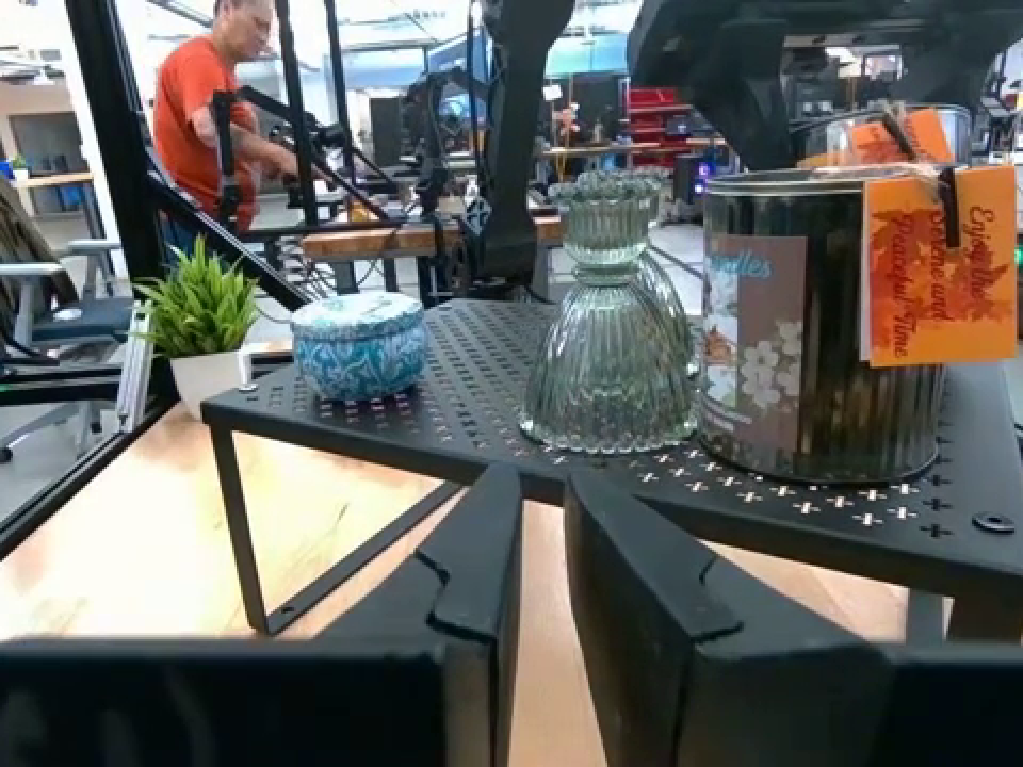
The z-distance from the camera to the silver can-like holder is 19.5 cm.
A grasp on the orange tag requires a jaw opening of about 3.8 cm.
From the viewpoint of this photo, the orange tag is 18.0 cm away.
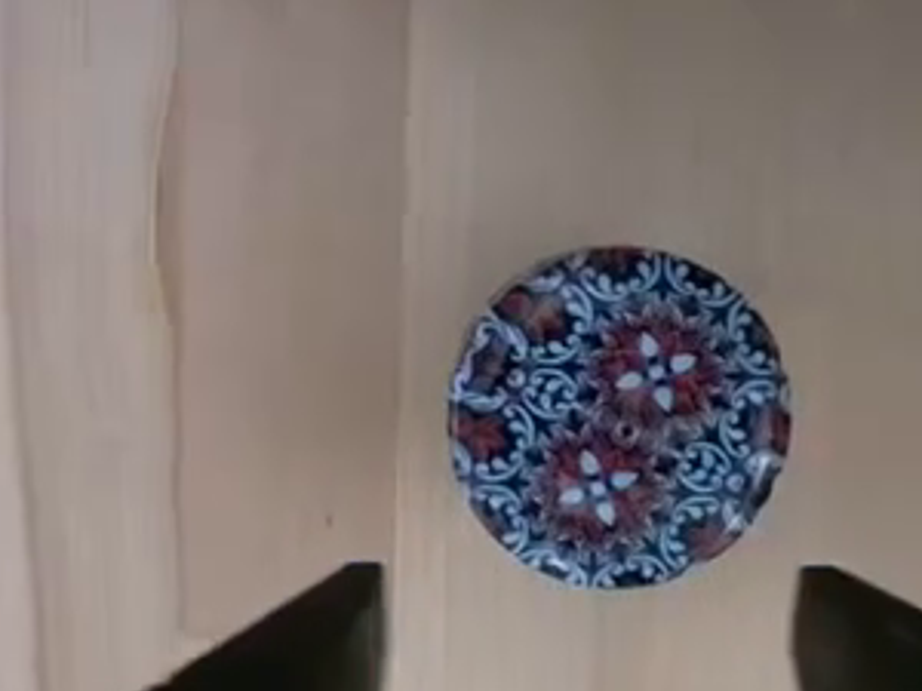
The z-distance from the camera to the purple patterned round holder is 17.5 cm.
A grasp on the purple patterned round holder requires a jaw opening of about 6.1 cm.
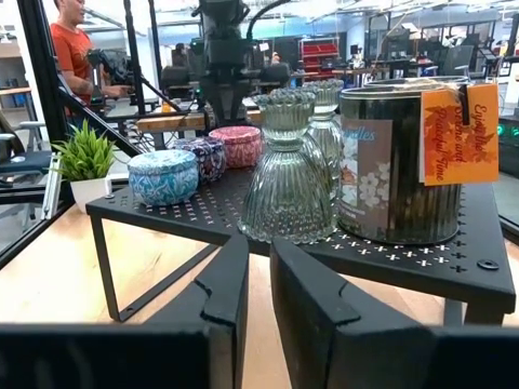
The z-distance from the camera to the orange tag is 18.0 cm.
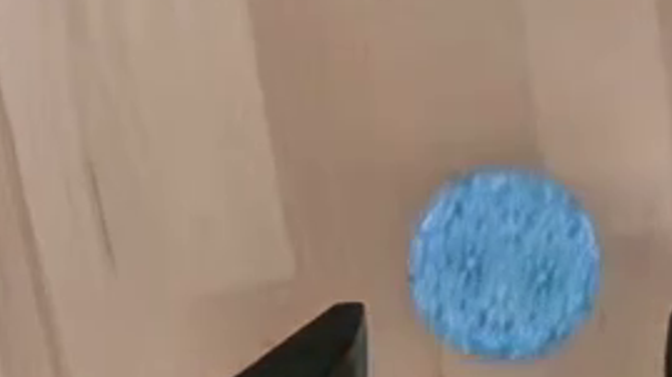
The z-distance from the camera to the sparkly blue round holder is 25.7 cm.
